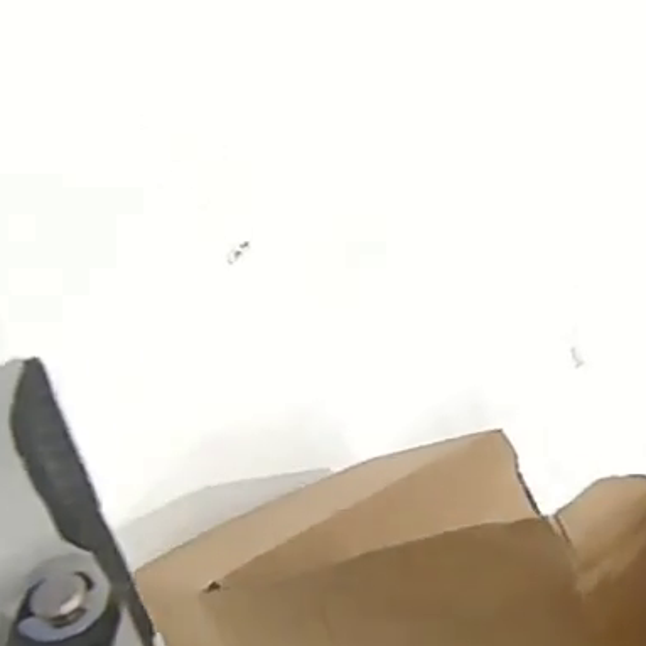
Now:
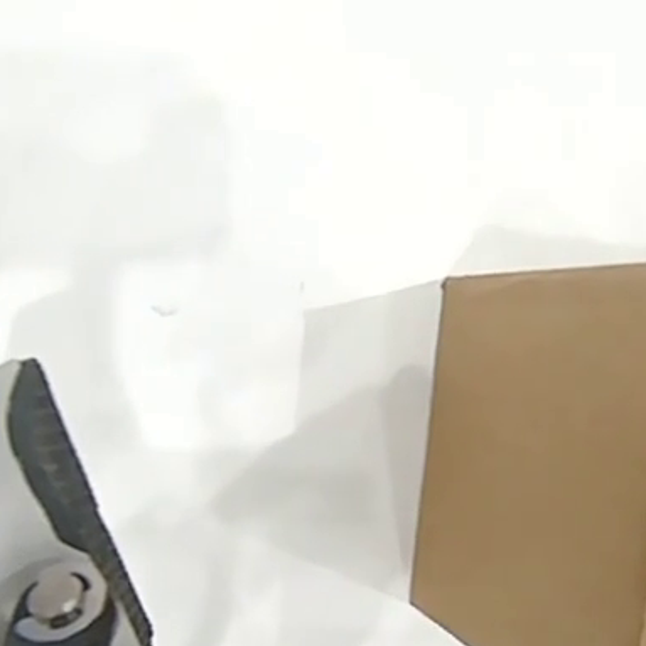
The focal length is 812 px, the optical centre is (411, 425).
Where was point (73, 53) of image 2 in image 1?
out of view
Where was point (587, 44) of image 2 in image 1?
[269, 451]
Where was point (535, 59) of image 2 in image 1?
[224, 470]
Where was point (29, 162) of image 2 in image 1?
out of view
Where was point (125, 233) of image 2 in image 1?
out of view
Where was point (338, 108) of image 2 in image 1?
hidden
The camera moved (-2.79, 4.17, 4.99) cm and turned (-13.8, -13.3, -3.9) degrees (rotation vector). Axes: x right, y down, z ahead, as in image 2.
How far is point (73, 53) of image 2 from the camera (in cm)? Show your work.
Match in image 1: out of view, so can't triangulate
Depth ≈ 15.2 cm
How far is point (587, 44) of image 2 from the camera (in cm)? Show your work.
Match in image 1: (269, 451)
Lens distortion: small
With the camera's turn undone = (269, 451) rotated by (13.8, 13.3, 3.9) degrees = (464, 250)
Parallax in y = 250 - 44 = 206 px
Pixels from centre = 250 - 425 = -175 px
Depth = (focal length * move down - pixels from centre * move ahead) / parallax = (812 * 4.17 - (-175) * 4.99) / 206 = (3386.04 - (-873.25)) / 206 = 4259.29 / 206 = 20.7 cm
